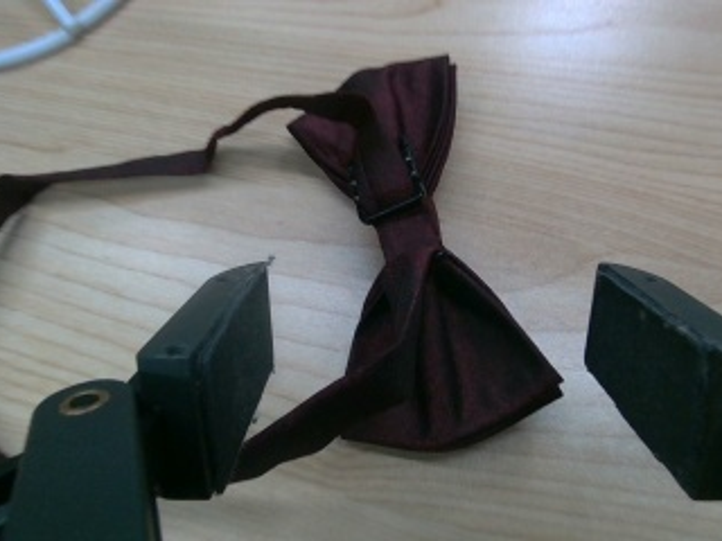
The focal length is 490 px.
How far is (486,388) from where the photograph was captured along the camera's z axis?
12.2 cm

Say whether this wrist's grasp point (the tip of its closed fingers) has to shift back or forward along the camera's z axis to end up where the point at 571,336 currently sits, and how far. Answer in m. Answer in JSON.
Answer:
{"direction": "forward", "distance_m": 0.027}

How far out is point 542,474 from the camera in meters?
0.126

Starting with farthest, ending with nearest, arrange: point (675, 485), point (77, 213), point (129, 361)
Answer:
point (77, 213) → point (129, 361) → point (675, 485)

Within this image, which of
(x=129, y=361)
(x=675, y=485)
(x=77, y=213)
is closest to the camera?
(x=675, y=485)

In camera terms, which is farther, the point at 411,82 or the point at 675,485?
the point at 411,82

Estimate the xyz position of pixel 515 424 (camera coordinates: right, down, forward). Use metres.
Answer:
(0.042, 0.042, 0.131)

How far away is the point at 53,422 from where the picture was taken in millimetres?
63

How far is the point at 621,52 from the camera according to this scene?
172 mm

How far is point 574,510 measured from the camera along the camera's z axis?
0.123 metres

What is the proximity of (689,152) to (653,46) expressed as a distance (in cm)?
4.6

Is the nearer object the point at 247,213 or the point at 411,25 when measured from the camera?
the point at 247,213

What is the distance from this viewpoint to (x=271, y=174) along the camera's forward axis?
6.64 inches

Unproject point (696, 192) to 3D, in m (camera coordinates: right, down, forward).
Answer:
(0.108, -0.025, 0.150)

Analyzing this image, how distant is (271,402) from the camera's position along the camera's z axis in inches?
5.56

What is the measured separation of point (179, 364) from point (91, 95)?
16.4cm

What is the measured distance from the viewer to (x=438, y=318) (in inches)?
5.08

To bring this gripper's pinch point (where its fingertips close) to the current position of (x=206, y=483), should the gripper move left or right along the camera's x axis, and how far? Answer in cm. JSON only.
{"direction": "left", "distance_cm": 3.8}

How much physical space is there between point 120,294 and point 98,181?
1.75 inches

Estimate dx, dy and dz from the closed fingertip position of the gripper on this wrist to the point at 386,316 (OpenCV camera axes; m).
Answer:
(-0.009, 0.006, 0.025)

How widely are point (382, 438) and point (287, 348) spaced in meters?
0.039

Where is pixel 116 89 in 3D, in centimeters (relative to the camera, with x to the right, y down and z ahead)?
(-9.2, -6.8, 18.9)

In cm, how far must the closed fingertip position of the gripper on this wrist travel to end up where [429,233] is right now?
1.9

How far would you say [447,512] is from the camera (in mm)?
126

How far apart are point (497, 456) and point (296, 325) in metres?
0.068

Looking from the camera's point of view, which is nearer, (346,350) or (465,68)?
(346,350)

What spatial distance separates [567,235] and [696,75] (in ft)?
0.266
